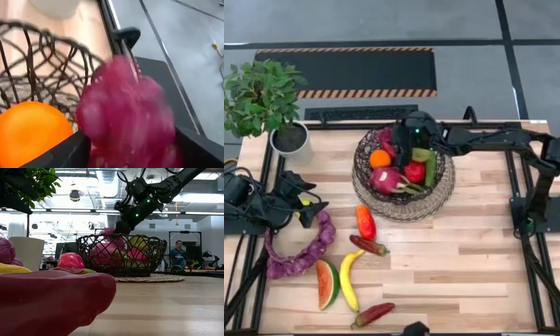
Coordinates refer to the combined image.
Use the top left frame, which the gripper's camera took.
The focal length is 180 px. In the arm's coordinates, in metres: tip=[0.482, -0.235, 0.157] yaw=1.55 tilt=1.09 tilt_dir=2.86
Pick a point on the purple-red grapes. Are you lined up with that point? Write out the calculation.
Purple-red grapes: at (125, 124)
Where the gripper would land if it went straight down: (130, 134)
Offset right in the image ≈ -0.014 m
Offset up in the image ≈ -0.007 m (measured in the arm's xy plane; from this camera angle, the point appears above the landing spot)
Image right, in the arm's axes = (cos(yaw), sin(yaw)) = (cos(1.55), sin(1.55)) = (0.021, 1.000)
Image up, in the arm's axes = (-sin(yaw), cos(yaw)) = (-1.000, 0.021)
Move = offset right × image right + offset up × image up = -0.014 × (0.021, 1.000) + (-0.007) × (-1.000, 0.021) = (0.007, -0.014) m
Target = tip + move = (0.482, -0.235) + (0.007, -0.014) = (0.489, -0.249) m
Length of the move = √(0.007² + (-0.014)²) = 0.016 m
Lined up (within 0.02 m)? 0.016 < 0.02, so yes
